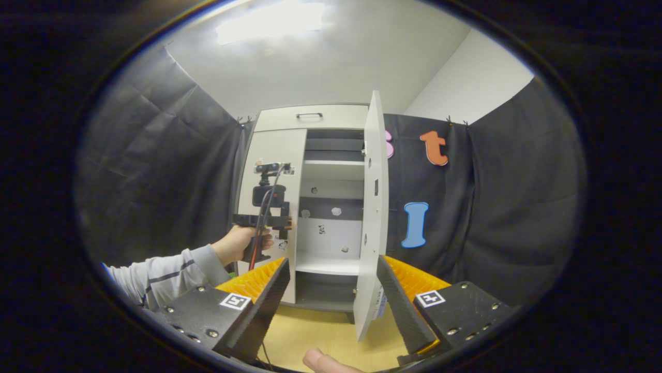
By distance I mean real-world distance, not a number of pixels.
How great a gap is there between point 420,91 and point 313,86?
1.796 m

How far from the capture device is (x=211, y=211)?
0.879 metres

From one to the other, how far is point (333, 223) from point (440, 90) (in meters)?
2.298

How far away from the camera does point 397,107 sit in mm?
2578

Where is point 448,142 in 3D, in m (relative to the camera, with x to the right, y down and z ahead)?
(0.881, -0.412, 0.983)

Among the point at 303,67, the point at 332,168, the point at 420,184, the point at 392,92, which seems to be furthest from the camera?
the point at 392,92

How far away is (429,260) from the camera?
81.6 cm

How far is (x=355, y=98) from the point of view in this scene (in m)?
2.381

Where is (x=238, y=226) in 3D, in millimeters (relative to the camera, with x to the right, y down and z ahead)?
(-194, 85, 298)

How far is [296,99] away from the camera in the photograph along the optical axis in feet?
7.680

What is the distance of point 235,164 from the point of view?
3.639ft

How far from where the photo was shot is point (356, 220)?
35.01 inches

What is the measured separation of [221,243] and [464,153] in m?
1.457

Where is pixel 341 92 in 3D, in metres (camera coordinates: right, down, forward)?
(0.145, -1.792, 2.235)

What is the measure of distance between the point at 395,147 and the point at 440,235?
2.328 ft

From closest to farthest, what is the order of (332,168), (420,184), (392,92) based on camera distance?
(332,168) < (420,184) < (392,92)

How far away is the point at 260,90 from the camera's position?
1.999 meters

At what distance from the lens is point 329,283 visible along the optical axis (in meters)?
0.768

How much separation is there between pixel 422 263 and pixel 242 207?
40.61 inches

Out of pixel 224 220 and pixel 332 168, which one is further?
pixel 224 220

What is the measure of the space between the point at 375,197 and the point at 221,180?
111.0 centimetres

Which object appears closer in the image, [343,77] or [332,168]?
[332,168]
